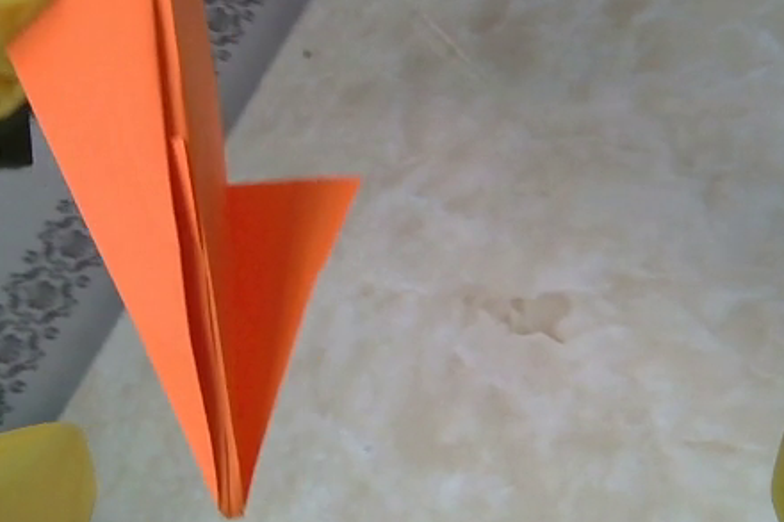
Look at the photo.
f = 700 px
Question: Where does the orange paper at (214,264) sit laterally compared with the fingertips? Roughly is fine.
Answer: Left 5 cm

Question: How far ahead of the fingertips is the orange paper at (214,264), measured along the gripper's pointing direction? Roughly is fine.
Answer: 7 cm

